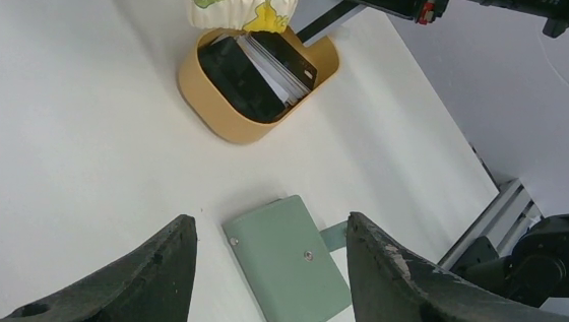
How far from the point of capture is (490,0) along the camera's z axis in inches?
14.53

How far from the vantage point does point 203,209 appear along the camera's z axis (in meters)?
0.350

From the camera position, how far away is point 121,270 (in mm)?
94

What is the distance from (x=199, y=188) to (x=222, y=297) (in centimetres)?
8.8

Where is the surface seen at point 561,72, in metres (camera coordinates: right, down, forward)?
(0.399, -0.127, 0.637)

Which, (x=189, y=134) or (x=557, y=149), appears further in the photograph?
(x=557, y=149)

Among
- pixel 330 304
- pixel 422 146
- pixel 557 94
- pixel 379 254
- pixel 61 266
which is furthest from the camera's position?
pixel 557 94

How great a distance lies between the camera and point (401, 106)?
0.604 m

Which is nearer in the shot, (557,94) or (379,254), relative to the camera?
(379,254)

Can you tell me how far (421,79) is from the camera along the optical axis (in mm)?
675

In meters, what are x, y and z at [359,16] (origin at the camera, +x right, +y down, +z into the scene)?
(0.108, -0.209, 0.642)

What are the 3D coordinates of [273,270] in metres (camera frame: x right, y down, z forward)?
(-0.009, 0.087, 0.345)

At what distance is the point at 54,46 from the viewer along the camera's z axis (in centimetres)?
33.4

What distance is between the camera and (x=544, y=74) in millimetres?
651

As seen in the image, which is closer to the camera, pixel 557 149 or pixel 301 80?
pixel 301 80

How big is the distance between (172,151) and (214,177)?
1.63 inches

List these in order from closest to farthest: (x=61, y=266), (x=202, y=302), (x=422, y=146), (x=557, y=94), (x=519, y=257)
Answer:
(x=61, y=266) < (x=202, y=302) < (x=519, y=257) < (x=422, y=146) < (x=557, y=94)

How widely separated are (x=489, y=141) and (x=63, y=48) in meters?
0.650

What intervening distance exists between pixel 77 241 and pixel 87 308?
0.778 feet

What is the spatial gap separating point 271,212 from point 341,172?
0.430ft

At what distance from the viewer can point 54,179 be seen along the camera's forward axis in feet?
0.958

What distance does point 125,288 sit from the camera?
0.083 m

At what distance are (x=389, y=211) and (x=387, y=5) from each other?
0.217 metres
